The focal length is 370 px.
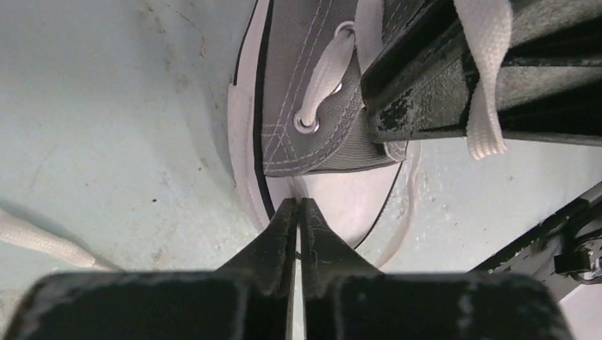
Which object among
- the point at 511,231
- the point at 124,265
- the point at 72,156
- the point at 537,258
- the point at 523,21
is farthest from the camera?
the point at 537,258

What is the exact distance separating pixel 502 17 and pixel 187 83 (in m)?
0.121

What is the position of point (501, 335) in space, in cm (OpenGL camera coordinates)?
(1.7, -1.4, -3.1)

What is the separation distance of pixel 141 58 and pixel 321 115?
7.4 centimetres

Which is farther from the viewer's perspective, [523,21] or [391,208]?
[391,208]

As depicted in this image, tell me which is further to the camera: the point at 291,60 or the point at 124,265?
the point at 124,265

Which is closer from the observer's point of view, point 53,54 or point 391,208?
point 53,54

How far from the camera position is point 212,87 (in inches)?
6.25

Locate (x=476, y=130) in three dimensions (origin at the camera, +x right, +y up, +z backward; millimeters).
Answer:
(44, 10, -91)

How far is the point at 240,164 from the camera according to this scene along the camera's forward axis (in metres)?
0.162

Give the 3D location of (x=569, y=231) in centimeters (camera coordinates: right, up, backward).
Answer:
(25.6, -5.9, -34.9)

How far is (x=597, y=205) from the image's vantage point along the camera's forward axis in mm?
357

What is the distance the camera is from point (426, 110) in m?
0.092

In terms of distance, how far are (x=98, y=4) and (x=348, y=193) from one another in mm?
121

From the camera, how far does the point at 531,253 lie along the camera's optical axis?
0.340m

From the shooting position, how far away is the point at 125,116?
14.8 cm

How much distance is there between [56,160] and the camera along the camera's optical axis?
0.144 metres

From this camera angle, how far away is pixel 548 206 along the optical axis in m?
0.327

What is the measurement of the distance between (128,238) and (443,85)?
148 millimetres

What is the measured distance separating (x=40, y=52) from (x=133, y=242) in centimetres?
8.7

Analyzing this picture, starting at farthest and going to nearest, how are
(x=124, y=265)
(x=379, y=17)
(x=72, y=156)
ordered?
1. (x=124, y=265)
2. (x=72, y=156)
3. (x=379, y=17)

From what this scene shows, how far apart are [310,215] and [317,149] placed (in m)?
0.026

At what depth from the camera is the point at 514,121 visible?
0.092 meters
